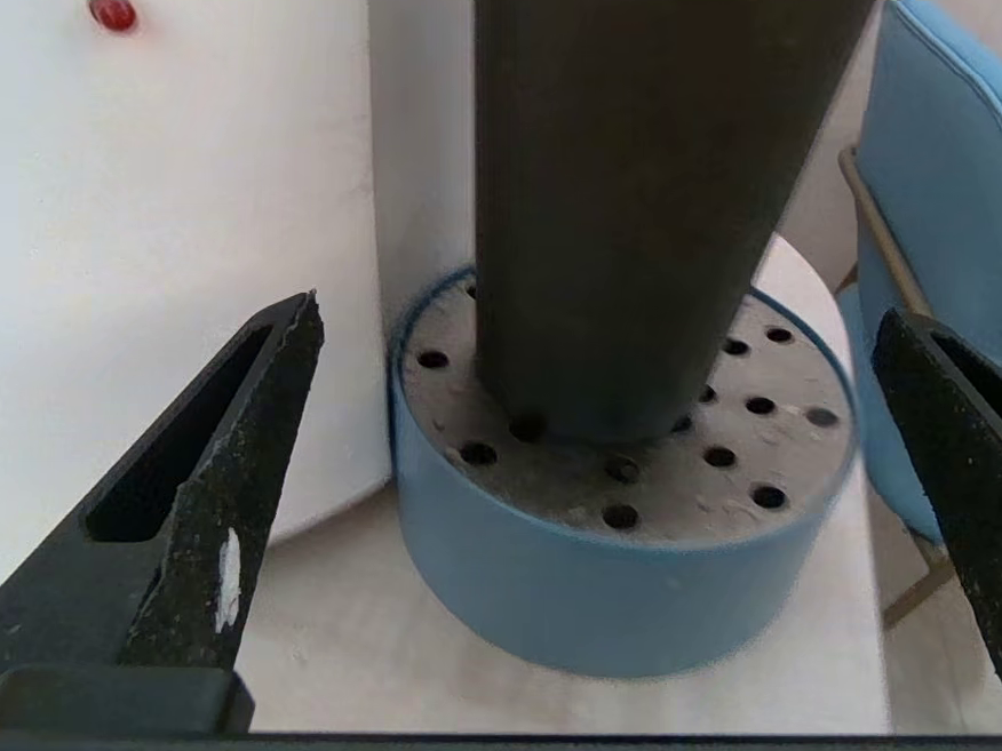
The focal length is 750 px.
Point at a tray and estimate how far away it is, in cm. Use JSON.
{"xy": [601, 604], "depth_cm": 15.7}
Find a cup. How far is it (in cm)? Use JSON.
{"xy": [645, 156], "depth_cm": 12.7}
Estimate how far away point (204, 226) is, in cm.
12.9
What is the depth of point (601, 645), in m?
0.165
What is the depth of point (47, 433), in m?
0.143
